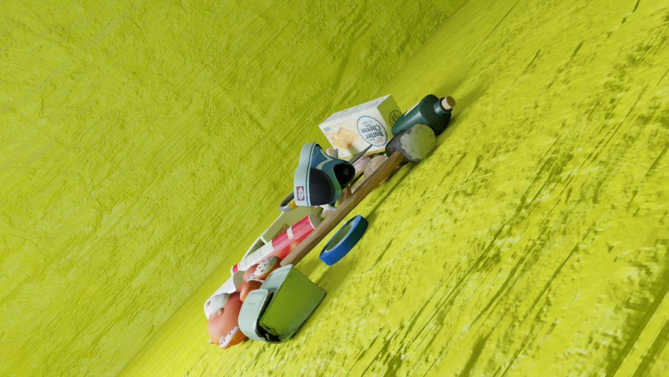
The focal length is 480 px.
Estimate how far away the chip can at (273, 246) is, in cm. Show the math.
Opposite edges: (233, 273), (317, 217)
Actual span across the view ≈ 21.2 cm
Span in pixels = sqrt((317 - 233)^2 + (273 - 217)^2) = 101 px
Depth = focal length * actual span / span in pixels = 480 * 21.2 / 101 = 100.8 cm
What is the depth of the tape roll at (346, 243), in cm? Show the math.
Opposite edges: (364, 218), (323, 262)
Actual span across the view ≈ 9.5 cm
Span in pixels = sqrt((364 - 323)^2 + (262 - 218)^2) = 60 px
Depth = focal length * actual span / span in pixels = 480 * 9.5 / 60 = 76.0 cm
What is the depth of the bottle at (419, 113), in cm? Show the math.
Opposite edges: (392, 134), (454, 99)
Actual span across the view ≈ 12.5 cm
Span in pixels = sqrt((454 - 392)^2 + (134 - 99)^2) = 71 px
Depth = focal length * actual span / span in pixels = 480 * 12.5 / 71 = 84.5 cm
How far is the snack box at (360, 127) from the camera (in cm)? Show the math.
Opposite edges: (326, 138), (402, 112)
Actual span across the view ≈ 17.8 cm
Span in pixels = sqrt((402 - 326)^2 + (138 - 112)^2) = 80 px
Depth = focal length * actual span / span in pixels = 480 * 17.8 / 80 = 106.8 cm
